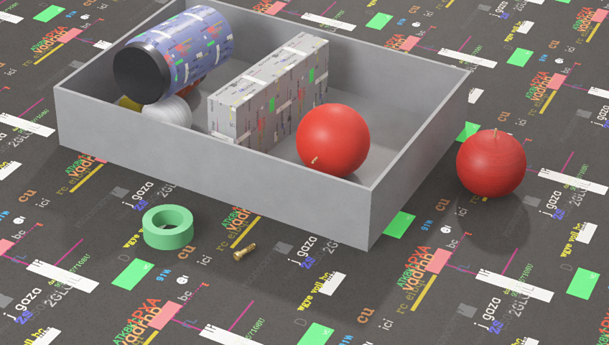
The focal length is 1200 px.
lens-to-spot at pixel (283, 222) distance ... 4.0ft.
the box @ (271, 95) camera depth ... 4.2ft.
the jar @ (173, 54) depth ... 4.2ft.
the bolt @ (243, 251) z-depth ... 3.9ft.
